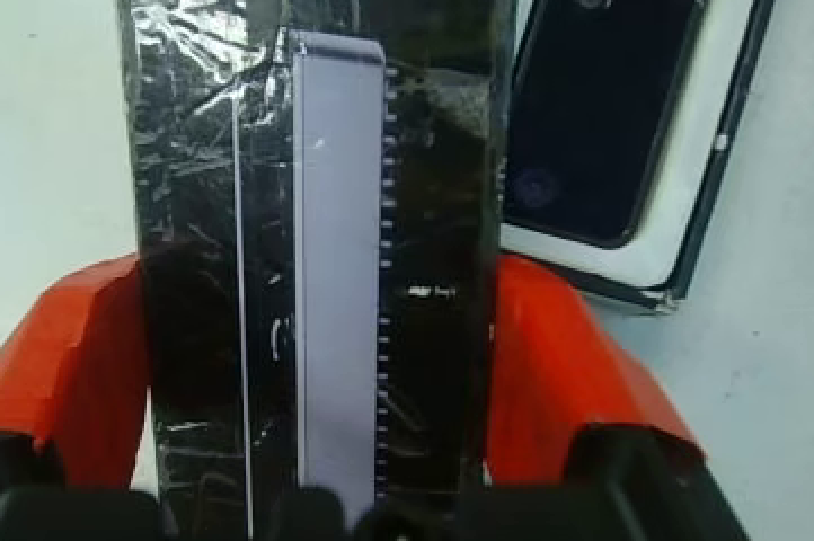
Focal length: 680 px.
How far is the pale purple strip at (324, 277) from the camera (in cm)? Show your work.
Real size ≈ 1.3 cm
Edges: (294, 277), (379, 277)
Size in the image = 379 − 294 = 85 px
Depth = focal length × real size / size in the image = 680 × 1.3 / 85 = 10.4 cm
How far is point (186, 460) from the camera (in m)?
0.118
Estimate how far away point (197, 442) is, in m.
0.117
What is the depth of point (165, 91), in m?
0.102
